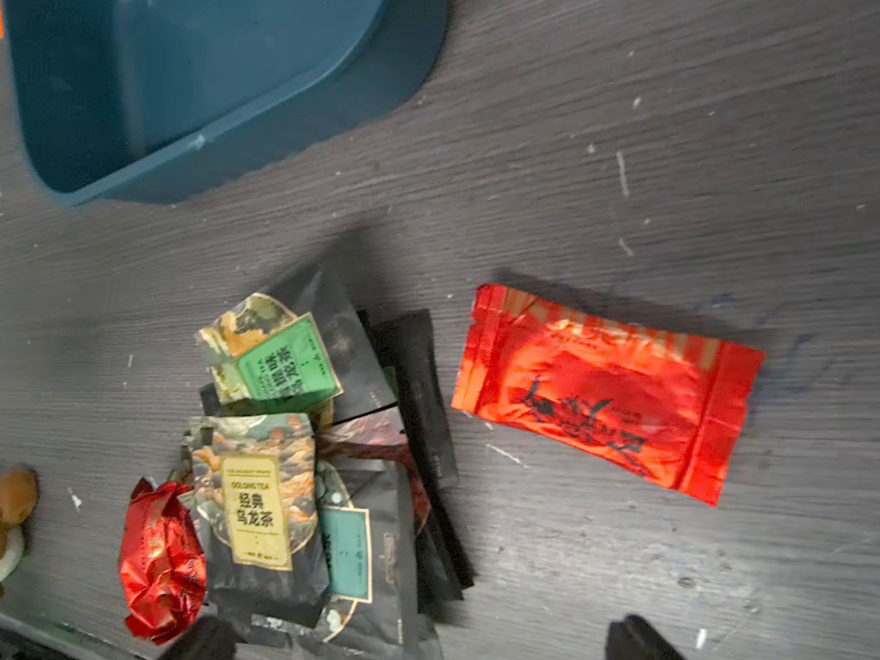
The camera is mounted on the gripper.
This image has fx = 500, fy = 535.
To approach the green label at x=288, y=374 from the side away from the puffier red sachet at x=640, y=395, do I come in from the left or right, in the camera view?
Left

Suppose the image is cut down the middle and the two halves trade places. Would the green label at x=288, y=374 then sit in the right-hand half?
Yes

